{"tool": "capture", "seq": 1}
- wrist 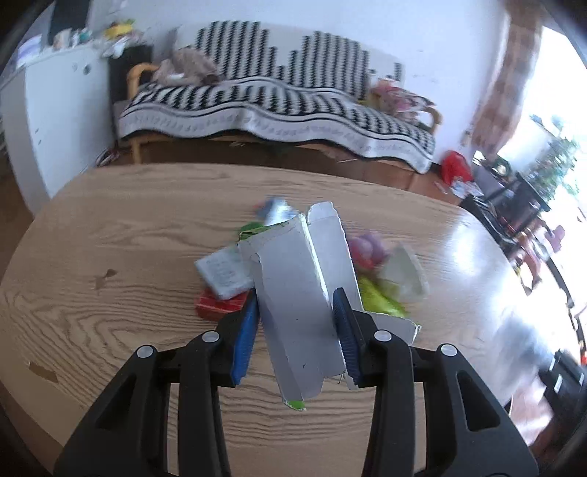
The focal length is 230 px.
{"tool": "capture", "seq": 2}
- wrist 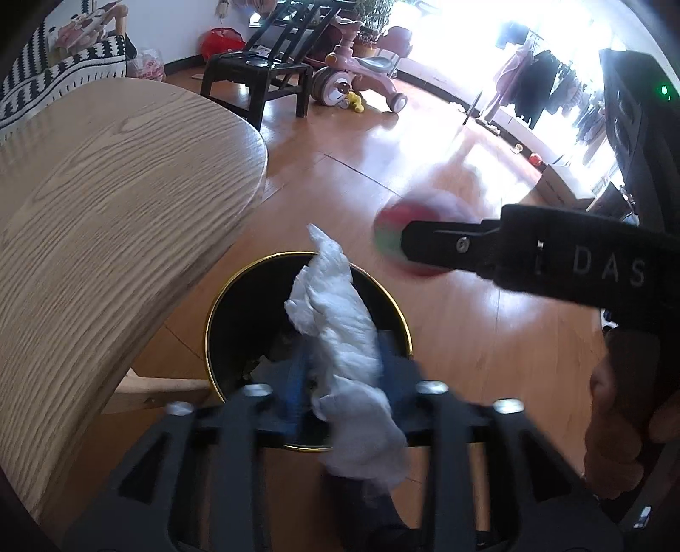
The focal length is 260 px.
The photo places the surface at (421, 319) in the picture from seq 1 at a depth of 0.275 metres.
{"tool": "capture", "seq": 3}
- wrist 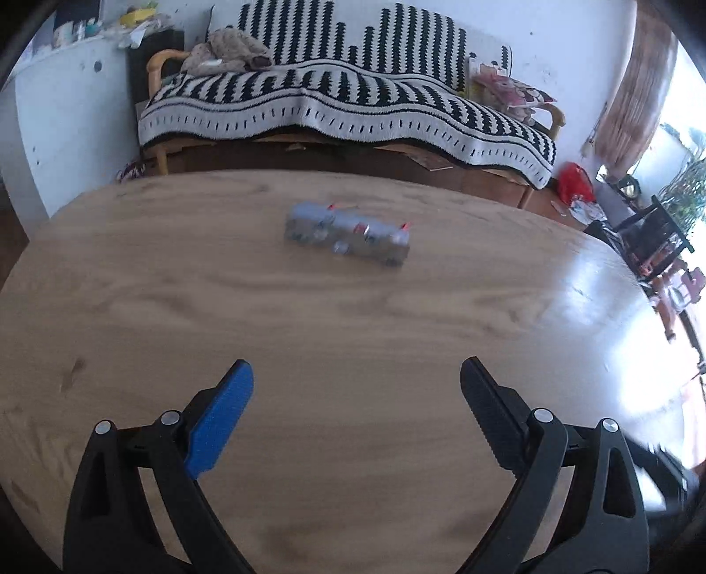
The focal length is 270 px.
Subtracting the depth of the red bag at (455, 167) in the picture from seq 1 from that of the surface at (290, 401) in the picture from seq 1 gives -1.756 metres.
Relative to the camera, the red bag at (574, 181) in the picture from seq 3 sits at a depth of 1.572 metres.
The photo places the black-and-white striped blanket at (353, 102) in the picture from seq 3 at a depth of 0.711 metres.
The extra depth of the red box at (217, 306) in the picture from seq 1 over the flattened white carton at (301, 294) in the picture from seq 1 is 0.105 metres.
